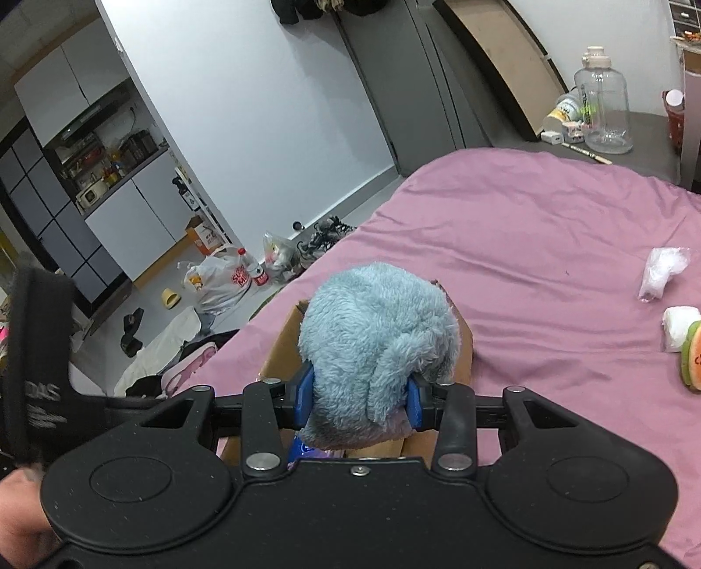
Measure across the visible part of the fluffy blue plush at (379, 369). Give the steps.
Real size ≈ 7.2 cm
Opposite edges: (377, 262), (381, 441)
Size in pixels = √((381 - 377)² + (441 - 262)²) = 179 px
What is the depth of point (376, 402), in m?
0.110
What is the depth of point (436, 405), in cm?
9.2
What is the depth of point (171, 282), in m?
1.953
